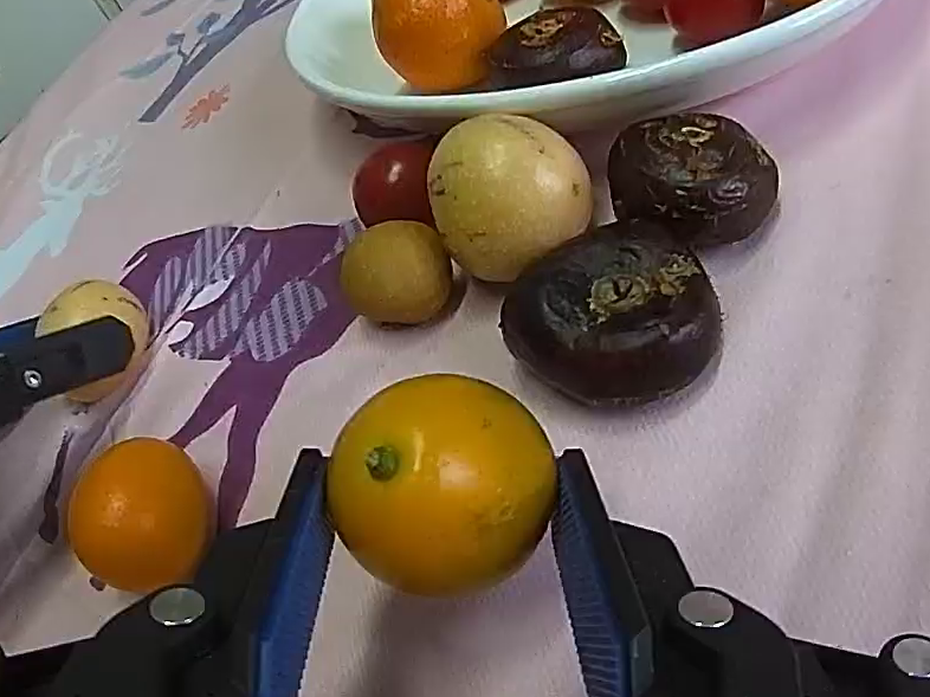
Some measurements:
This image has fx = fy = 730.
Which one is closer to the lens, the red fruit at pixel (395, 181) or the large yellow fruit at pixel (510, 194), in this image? The large yellow fruit is in front.
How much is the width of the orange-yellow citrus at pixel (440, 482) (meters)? Best guess: 0.035 m.
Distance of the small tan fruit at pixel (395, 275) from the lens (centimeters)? The camera is 18.2 cm from the small tan fruit at pixel (395, 275).
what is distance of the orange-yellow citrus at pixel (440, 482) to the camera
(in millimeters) 104 mm from the camera.
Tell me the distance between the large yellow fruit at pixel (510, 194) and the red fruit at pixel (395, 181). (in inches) Estimated: 1.7 in.
